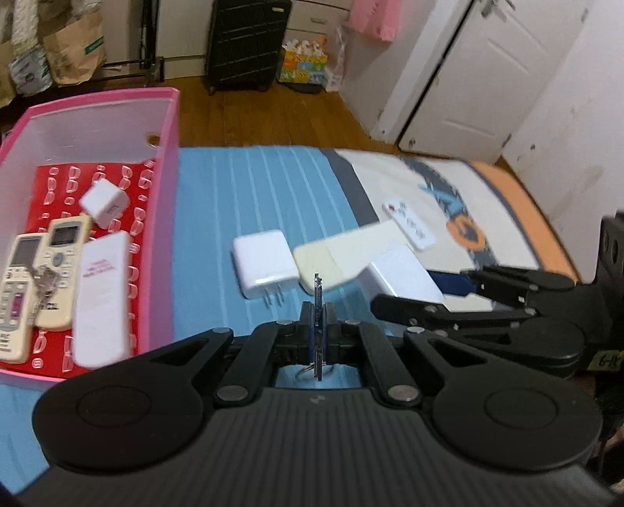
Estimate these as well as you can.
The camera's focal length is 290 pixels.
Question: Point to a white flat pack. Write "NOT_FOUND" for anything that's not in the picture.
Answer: (103,296)

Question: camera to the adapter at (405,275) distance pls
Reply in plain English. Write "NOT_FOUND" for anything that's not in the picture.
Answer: Roughly 0.208 m from the viewpoint.

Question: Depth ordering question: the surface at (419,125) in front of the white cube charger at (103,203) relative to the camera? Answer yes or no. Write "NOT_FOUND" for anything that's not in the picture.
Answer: no

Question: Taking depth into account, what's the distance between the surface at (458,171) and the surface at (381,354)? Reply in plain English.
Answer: Looks like 0.548 m.

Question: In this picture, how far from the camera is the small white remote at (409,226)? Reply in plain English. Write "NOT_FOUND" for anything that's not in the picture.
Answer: 0.368 m or so.

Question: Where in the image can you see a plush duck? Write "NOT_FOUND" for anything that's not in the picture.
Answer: NOT_FOUND

